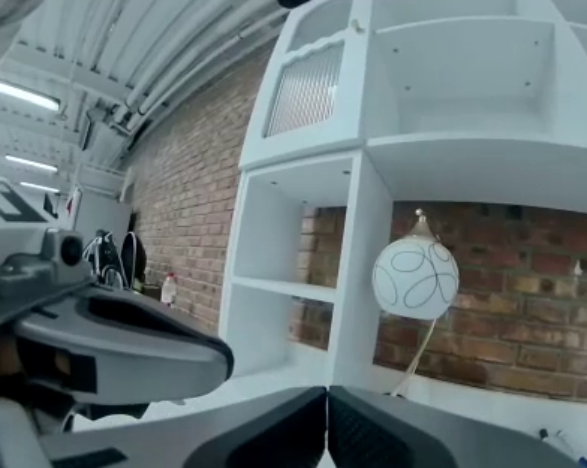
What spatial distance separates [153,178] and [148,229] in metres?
0.520

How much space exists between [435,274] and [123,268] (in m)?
1.584

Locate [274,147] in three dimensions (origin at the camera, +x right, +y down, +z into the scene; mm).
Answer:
(-41, -180, 472)

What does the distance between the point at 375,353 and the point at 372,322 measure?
18.2cm

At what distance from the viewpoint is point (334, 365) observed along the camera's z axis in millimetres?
302

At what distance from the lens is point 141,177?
234.6 centimetres

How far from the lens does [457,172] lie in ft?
1.136

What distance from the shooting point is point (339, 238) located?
0.694m

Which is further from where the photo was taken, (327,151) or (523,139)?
(327,151)

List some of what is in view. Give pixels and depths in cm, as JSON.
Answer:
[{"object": "white globe lamp", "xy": [415, 277], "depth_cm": 25.9}]

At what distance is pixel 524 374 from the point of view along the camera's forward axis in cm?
29.0

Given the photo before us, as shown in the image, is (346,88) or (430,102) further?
(430,102)

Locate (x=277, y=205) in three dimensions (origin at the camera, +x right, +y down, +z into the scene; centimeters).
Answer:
(-4.1, -7.4, 59.8)

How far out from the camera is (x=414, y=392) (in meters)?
0.383

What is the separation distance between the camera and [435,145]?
0.991 feet

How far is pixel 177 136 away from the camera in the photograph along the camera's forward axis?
1858mm

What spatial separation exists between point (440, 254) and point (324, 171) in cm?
26.9

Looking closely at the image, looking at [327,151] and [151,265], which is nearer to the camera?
[327,151]
